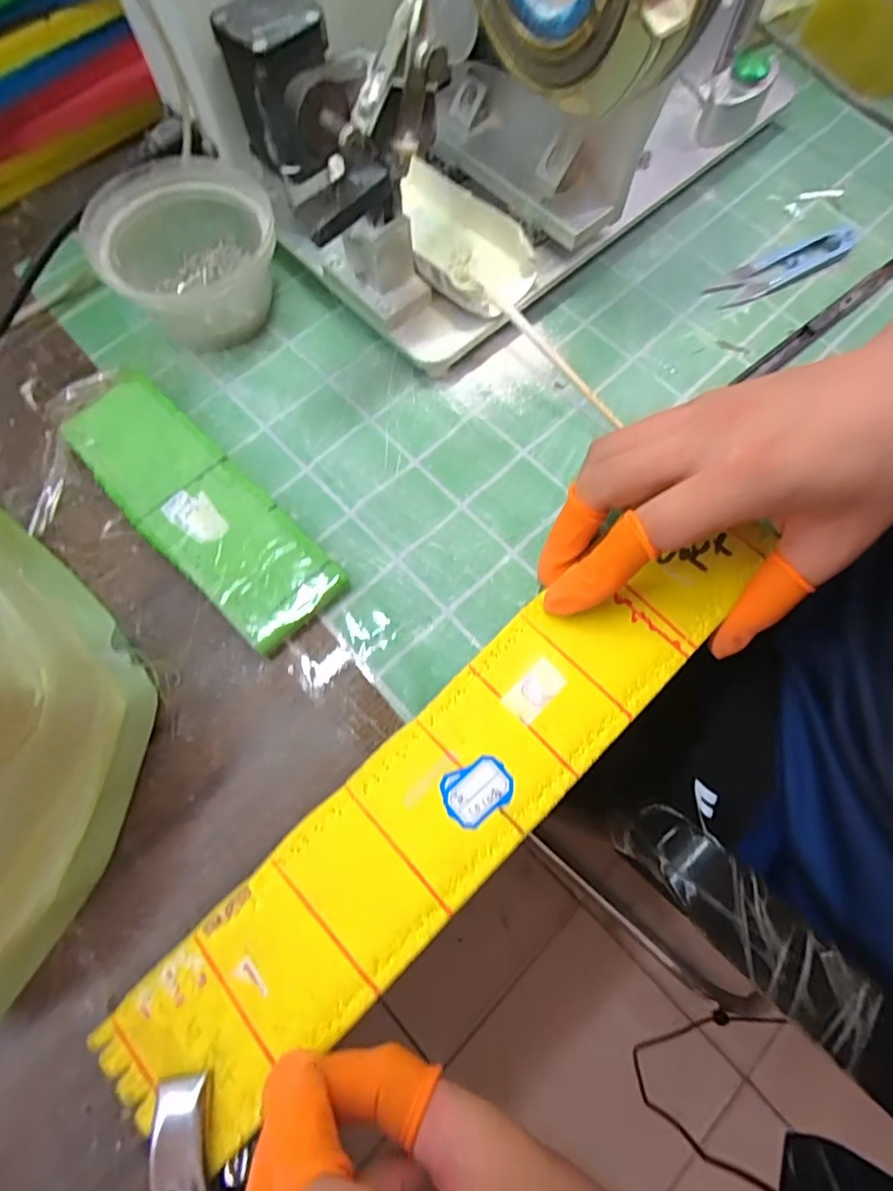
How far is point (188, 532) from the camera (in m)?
0.279
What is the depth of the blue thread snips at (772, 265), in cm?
34.4
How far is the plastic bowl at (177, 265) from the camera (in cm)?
31.3
